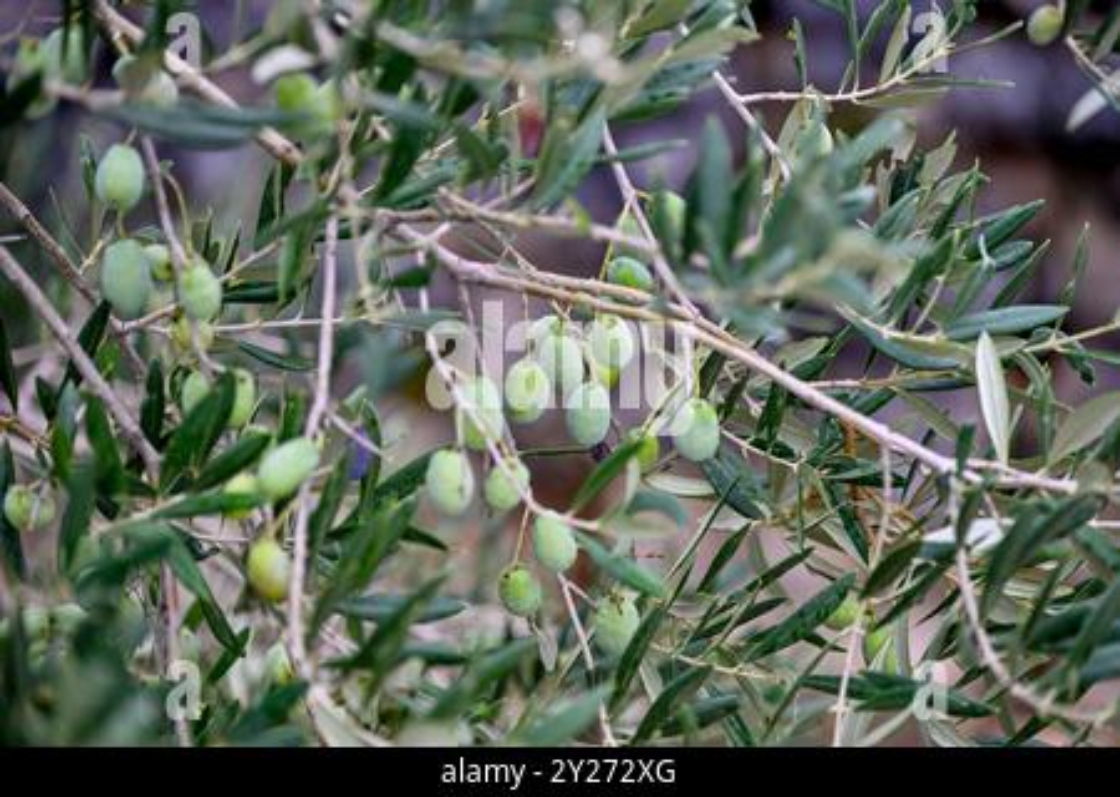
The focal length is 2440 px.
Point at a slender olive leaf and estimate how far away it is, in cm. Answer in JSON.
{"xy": [200, 123], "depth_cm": 66.1}
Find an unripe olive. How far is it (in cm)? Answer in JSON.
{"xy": [125, 277], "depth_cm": 71.4}
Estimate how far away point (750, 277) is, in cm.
61.4
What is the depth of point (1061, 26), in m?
0.766
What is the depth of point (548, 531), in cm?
70.7
